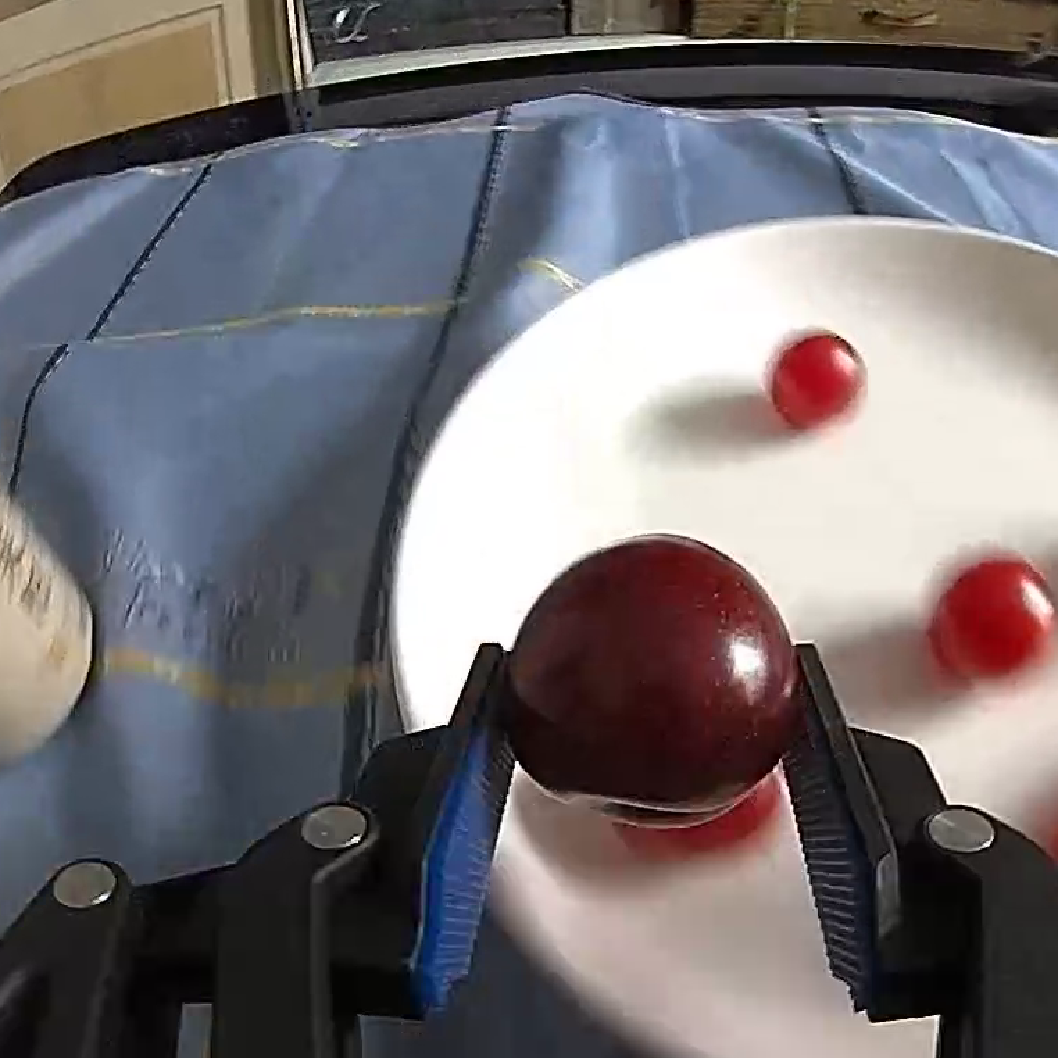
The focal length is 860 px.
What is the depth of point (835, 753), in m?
0.094
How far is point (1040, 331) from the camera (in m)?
0.256
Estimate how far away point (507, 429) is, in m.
0.209
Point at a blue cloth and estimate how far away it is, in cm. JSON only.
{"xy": [210, 367], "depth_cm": 27.9}
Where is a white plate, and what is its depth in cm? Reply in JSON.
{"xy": [1035, 392], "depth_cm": 25.0}
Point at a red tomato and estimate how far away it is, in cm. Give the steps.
Location: (819, 374)
Opposite edges: (772, 400), (859, 357)
Size in the image = sqrt((859 - 772)^2 + (400 - 357)^2) = 97 px
Actual size ≈ 2.7 cm
Depth = focal length * actual size / size in the image = 860 * 2.7 / 97 = 23.9 cm
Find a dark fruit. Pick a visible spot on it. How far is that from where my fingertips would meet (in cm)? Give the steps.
Where the fingertips would meet: pixel (646, 671), depth ≈ 13.1 cm
Dark fruit: pixel (649, 668), depth ≈ 9.9 cm
Forward = object depth - fingertip depth = 9.9 - 13.1 = -3.2 cm
Right of the fingertips ≈ 0.0 cm
Down from the fingertips ≈ -0.9 cm
Total distance = sqrt(forward^2 + right^2 + down^2) = sqrt((-3.2)^2 + 0.0^2 + (-0.9)^2) = 3.3 cm
